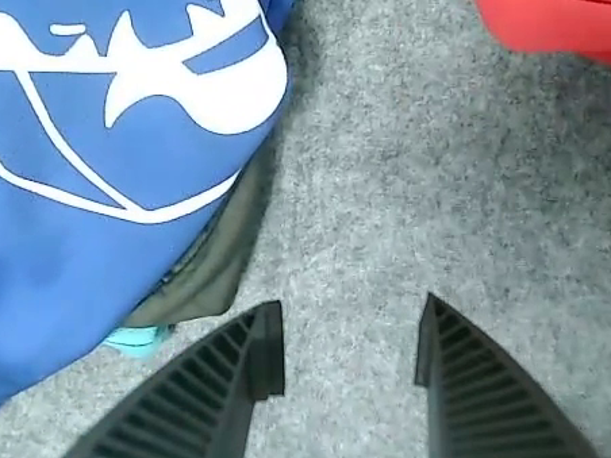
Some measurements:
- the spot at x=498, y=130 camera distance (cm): 22.6
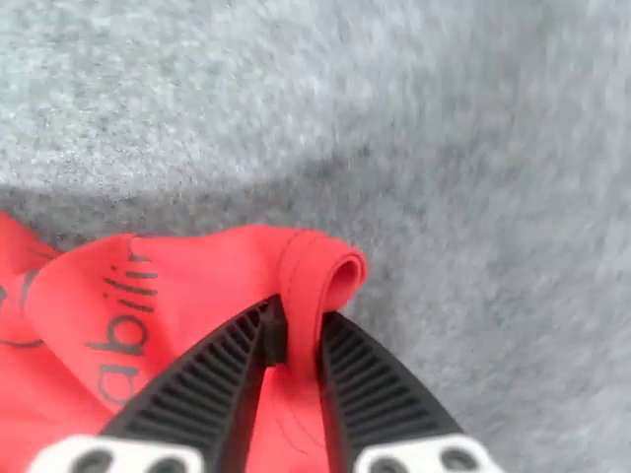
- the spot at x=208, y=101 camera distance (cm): 18.2
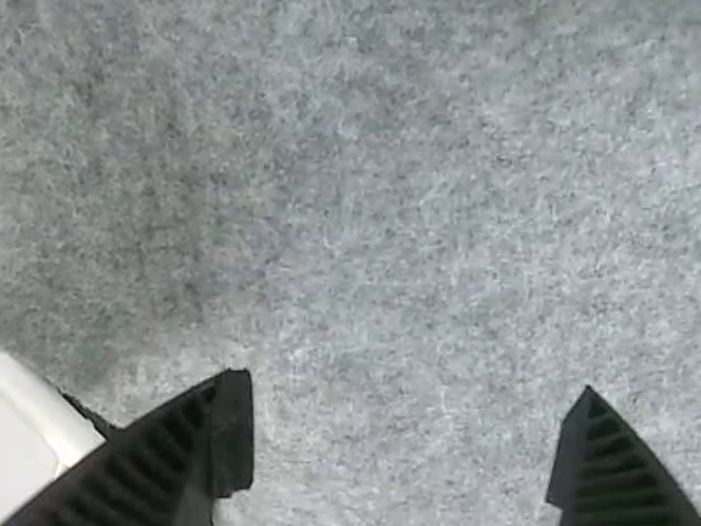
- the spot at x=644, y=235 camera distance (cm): 21.5
